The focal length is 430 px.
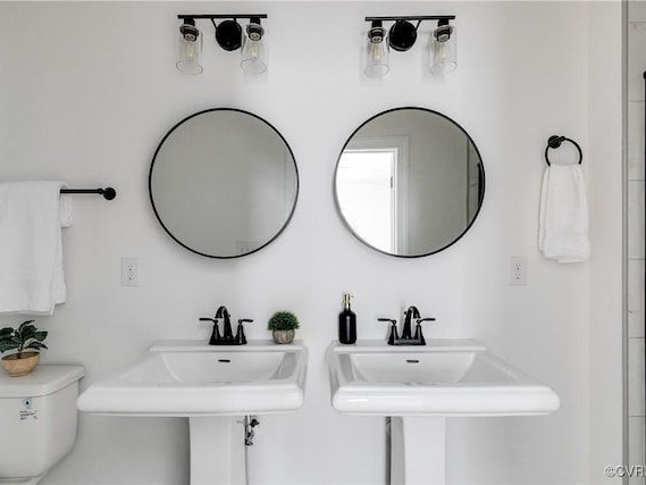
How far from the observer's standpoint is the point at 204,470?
1313mm

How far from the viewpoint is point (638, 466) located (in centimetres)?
155

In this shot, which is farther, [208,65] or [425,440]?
[208,65]

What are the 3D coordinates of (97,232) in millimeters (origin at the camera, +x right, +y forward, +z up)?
(-904, 1695, 41)

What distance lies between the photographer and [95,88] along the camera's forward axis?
1.70 metres

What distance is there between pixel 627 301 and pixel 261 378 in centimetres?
133

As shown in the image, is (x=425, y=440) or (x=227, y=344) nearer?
(x=425, y=440)

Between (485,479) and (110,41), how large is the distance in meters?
2.29

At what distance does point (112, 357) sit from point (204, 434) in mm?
619

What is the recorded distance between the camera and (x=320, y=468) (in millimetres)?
1685

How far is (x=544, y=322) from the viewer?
172 cm

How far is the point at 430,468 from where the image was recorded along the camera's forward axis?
4.38 feet

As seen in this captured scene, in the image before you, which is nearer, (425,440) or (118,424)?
(425,440)

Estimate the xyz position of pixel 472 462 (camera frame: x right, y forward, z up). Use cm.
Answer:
(59, 171, -87)

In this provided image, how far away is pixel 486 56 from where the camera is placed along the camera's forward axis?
1.73 metres

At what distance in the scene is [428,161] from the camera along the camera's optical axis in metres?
1.69

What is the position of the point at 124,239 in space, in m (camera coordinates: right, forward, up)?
(-0.79, 1.70, 0.01)

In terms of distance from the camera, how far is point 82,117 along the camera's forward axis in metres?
1.70

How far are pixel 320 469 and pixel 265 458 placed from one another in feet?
0.73

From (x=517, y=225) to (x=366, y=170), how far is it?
637 mm

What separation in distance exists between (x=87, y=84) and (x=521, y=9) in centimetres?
176
